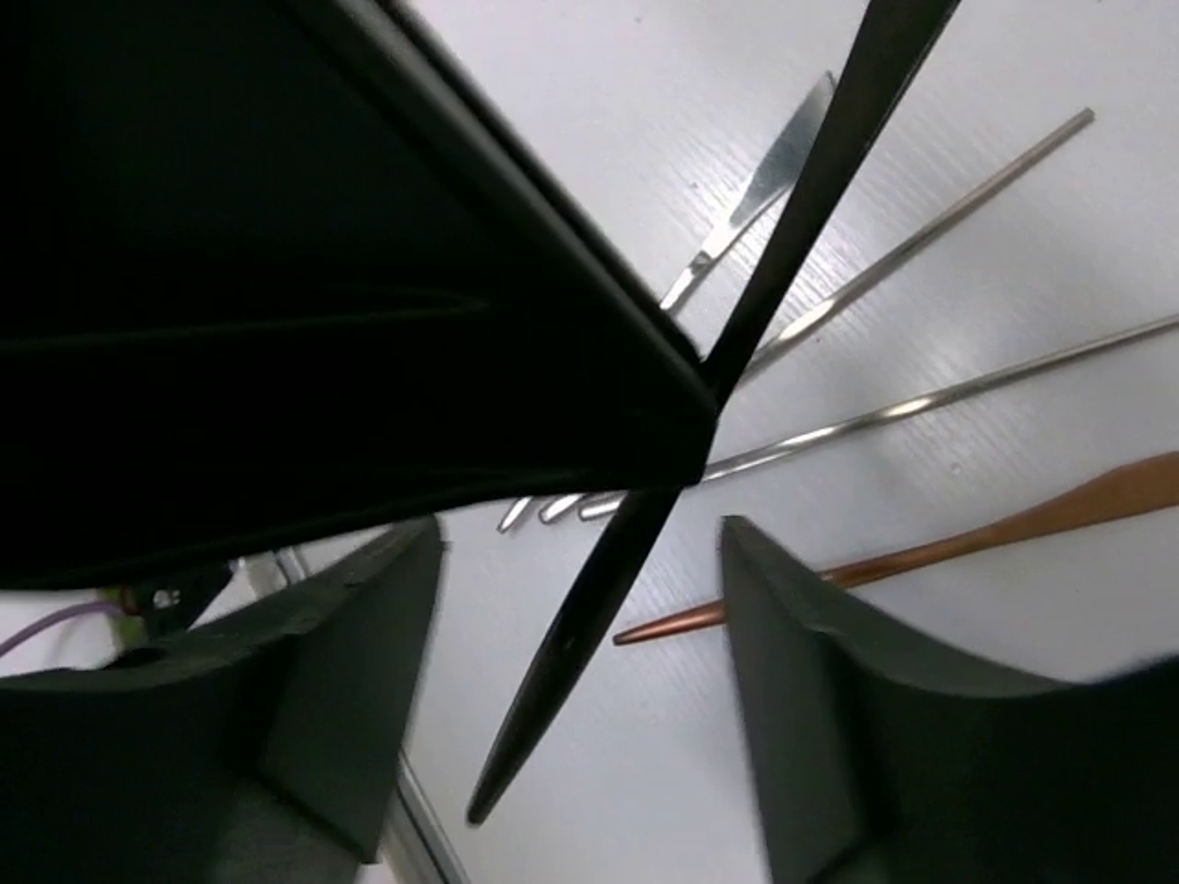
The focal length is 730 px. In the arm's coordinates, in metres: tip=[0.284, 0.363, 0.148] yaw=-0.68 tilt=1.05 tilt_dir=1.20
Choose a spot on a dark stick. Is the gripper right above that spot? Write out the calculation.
Dark stick: at (619, 560)
Where the gripper would land: (577, 529)
Offset right in the image: about 0.024 m
Offset up in the image: about -0.004 m
Image right, in the arm's axes = (cos(yaw), sin(yaw)) = (cos(-0.68), sin(-0.68)) = (0.778, -0.629)
Image up, in the arm's axes = (-sin(yaw), cos(yaw)) = (0.629, 0.778)
Move = offset right * image right + offset up * image up = 0.024 * (0.778, -0.629) + (-0.004) * (0.629, 0.778) = (0.016, -0.018) m
New position = tip + move = (0.284, 0.363) + (0.016, -0.018) = (0.300, 0.345) m
Length of the move = sqrt(0.016^2 + (-0.018)^2) = 0.024 m
Lined up (within 0.02 m)? 0.024 >= 0.02, so no
